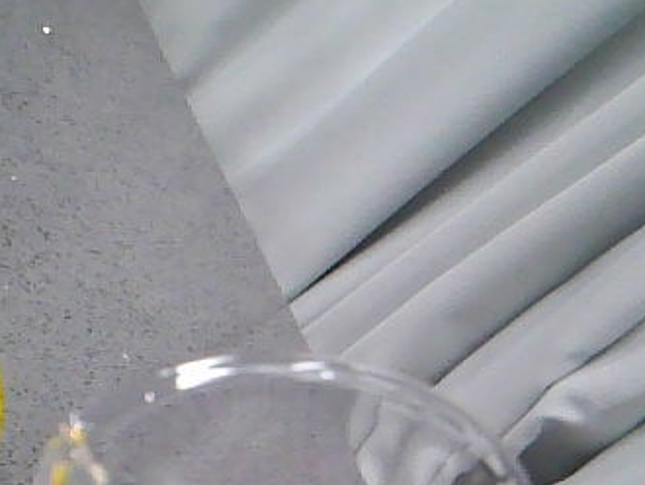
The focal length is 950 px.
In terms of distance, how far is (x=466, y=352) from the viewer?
614 millimetres

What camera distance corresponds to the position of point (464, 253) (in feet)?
1.98

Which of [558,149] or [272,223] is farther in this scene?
[272,223]

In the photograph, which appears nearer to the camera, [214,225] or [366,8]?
[214,225]

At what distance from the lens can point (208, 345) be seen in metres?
0.56

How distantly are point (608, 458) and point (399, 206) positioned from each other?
21.5 cm

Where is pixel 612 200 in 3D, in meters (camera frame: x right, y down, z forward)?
(0.165, -0.023, 0.556)

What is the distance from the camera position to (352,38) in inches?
27.41

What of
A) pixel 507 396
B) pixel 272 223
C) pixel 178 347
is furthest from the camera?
pixel 272 223

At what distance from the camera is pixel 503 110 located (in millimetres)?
622

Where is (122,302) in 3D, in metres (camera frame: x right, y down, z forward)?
(-0.109, 0.032, 0.514)

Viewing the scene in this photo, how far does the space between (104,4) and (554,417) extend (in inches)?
17.25

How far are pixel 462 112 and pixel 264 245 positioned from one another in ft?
0.55

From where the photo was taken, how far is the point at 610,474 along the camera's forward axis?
21.00 inches

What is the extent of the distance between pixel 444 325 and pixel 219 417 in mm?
504

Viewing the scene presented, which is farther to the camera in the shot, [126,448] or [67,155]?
[67,155]

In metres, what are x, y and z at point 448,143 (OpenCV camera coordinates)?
(0.081, -0.063, 0.630)

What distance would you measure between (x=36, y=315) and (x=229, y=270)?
0.644ft

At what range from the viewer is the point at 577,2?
0.59 meters

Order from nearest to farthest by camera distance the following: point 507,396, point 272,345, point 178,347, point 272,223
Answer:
point 178,347 → point 507,396 → point 272,345 → point 272,223

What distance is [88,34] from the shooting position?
670 millimetres

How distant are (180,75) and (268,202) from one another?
5.41 inches

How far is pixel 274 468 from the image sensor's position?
0.376ft
